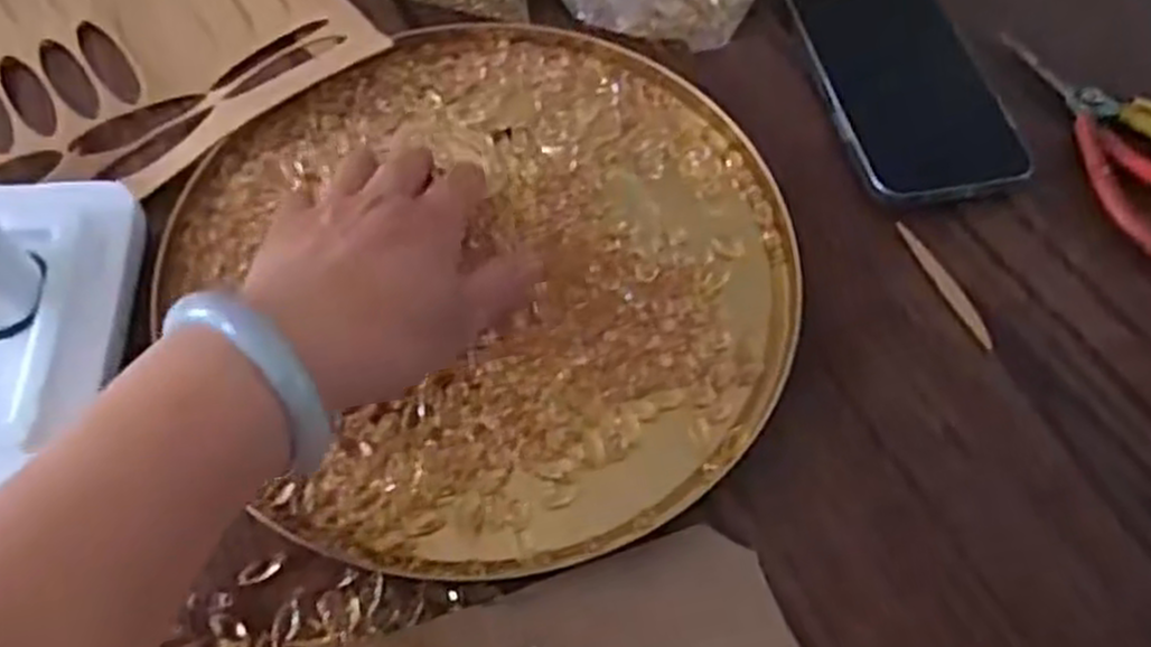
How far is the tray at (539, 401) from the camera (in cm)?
39.6
